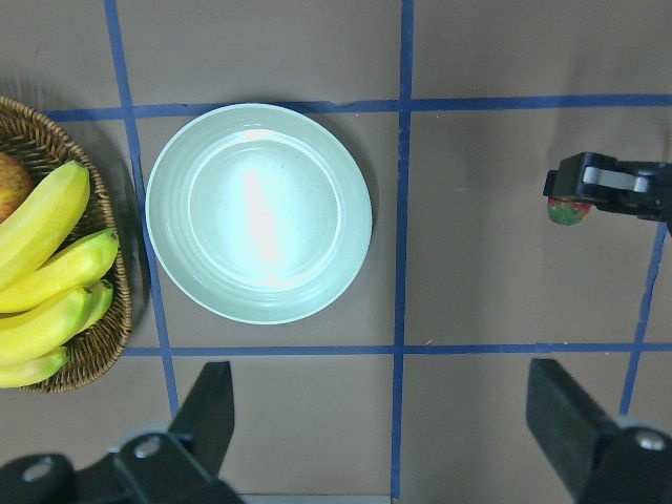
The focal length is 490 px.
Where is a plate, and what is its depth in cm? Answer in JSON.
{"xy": [257, 205], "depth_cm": 44.0}
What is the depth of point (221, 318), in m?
0.488
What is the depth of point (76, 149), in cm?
39.6
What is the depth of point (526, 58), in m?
0.402
